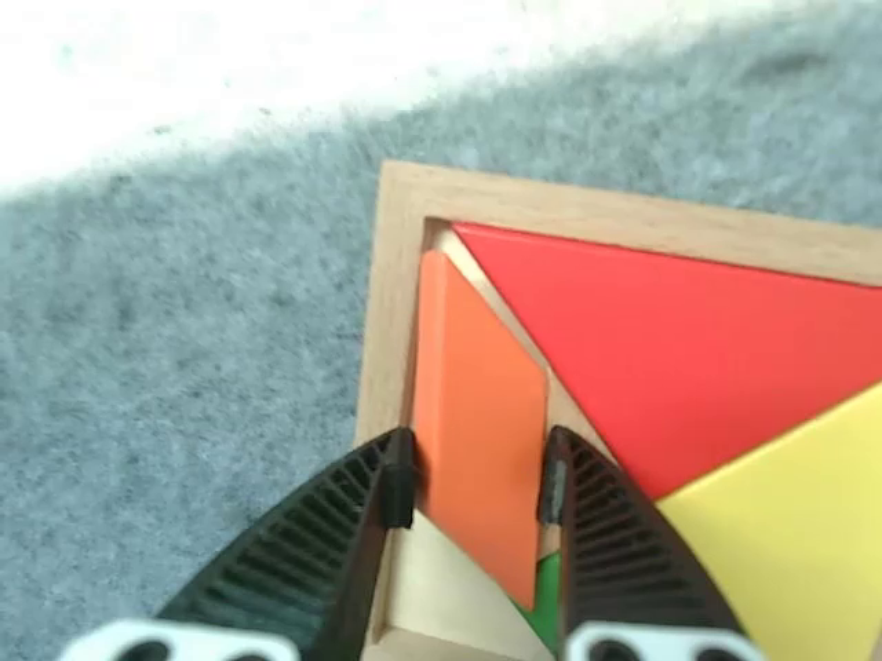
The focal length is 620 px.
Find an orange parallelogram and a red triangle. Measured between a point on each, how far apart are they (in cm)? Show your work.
Orange parallelogram: pixel (476, 398), depth ≈ 11.6 cm
Red triangle: pixel (648, 343), depth ≈ 11.8 cm
Difference across the image ≈ 3.4 cm
Depth difference = 11.8 − 11.6 = 0.2 cm
Straight-line distance = √(difference across the image² + depth difference²) = √(3.4² + 0.2²) = 3.4 cm
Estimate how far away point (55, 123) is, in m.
0.142
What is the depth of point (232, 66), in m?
0.131
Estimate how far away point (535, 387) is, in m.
0.124
